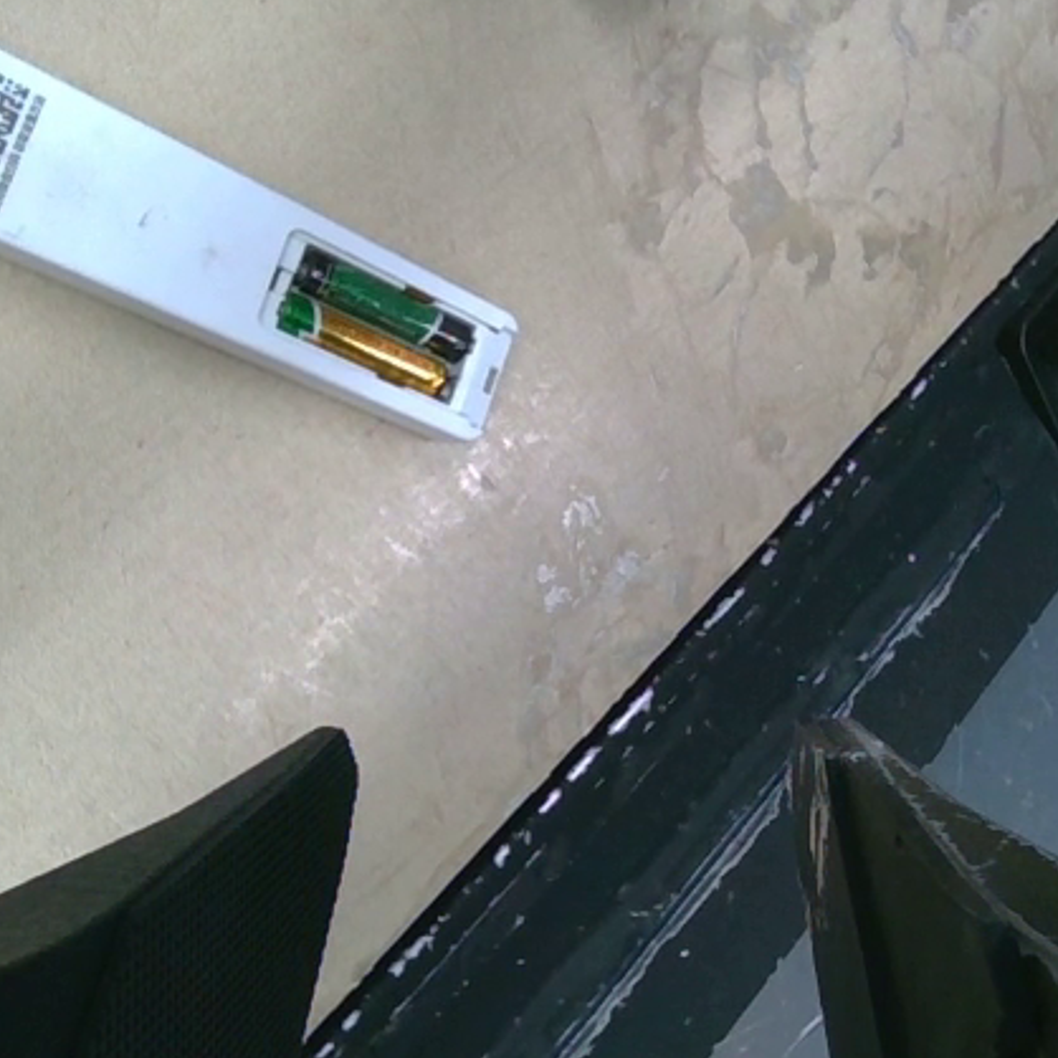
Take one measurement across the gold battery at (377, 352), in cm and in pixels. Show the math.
Physical size ≈ 4.3 cm
Opposite edges: (281, 305), (447, 386)
Size in the image = √((447 - 281)² + (386 - 305)²) = 185 px
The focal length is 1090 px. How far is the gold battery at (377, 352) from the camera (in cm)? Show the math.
Distance = focal length · physical size / size in the image = 1090 · 4.3 / 185 = 25.3 cm
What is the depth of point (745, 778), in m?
0.356
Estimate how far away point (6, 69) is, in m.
0.209
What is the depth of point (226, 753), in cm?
26.5
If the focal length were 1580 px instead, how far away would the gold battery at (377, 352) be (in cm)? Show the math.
Distance = focal length · physical size / size in the image = 1580 · 4.3 / 185 = 36.7 cm
